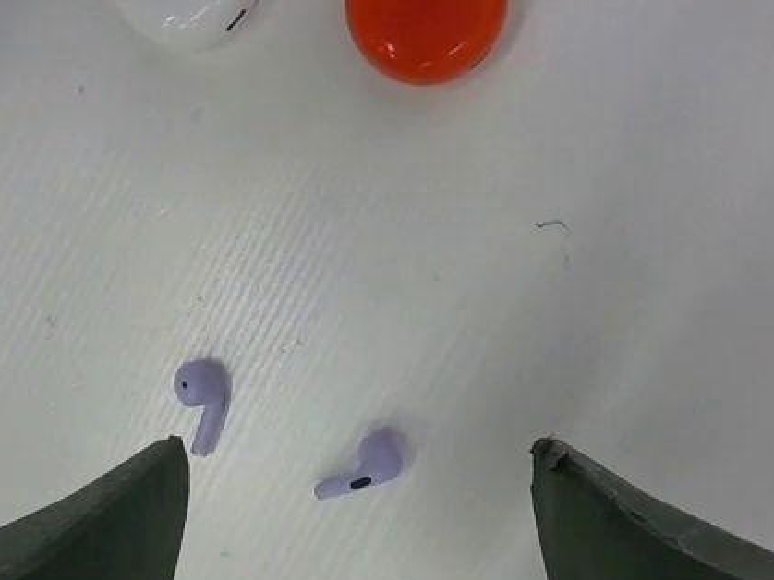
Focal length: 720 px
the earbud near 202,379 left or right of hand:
left
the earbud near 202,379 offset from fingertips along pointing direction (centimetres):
6.9
